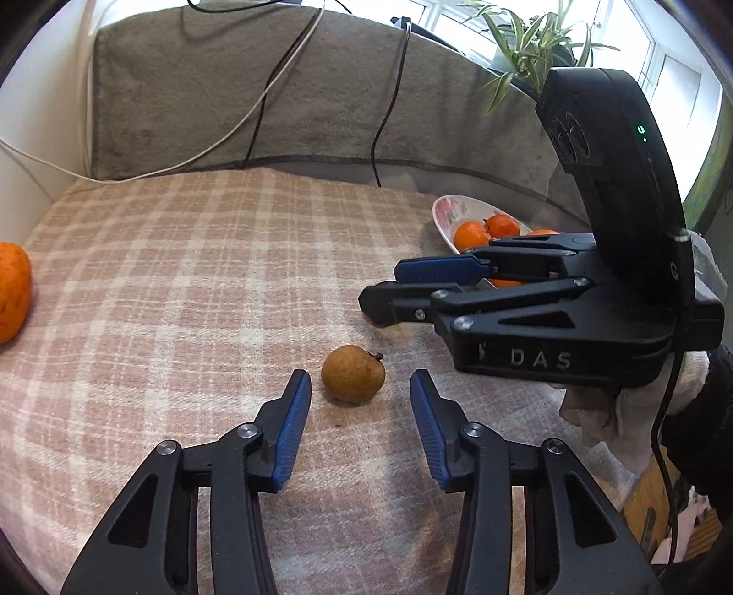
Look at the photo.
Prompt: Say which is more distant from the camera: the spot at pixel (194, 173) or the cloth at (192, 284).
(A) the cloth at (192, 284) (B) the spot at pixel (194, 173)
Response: (B)

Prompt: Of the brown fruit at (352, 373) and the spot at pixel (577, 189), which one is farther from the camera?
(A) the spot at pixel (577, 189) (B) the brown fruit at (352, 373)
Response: (A)

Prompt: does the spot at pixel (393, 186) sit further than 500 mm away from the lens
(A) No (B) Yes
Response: (A)

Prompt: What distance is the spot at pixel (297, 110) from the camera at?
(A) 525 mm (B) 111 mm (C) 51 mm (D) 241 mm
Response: (D)

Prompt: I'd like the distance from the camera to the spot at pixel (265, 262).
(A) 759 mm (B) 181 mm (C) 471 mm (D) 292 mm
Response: (B)

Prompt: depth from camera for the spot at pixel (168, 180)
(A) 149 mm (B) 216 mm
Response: (B)

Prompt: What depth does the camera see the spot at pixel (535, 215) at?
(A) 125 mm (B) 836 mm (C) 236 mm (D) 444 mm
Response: (D)

